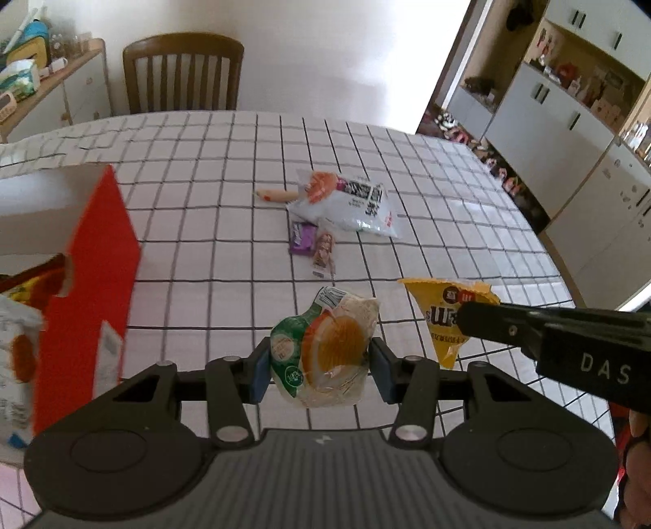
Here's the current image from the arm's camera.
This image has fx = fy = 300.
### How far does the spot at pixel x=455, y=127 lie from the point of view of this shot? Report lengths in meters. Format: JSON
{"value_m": 2.25}

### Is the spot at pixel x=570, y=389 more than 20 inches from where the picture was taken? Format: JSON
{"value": false}

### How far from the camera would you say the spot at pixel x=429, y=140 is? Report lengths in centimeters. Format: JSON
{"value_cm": 50}

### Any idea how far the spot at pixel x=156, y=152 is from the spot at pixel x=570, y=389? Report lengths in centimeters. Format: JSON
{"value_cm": 61}

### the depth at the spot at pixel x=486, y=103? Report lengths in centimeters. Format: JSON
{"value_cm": 197}

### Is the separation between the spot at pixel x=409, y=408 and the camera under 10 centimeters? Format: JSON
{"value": true}

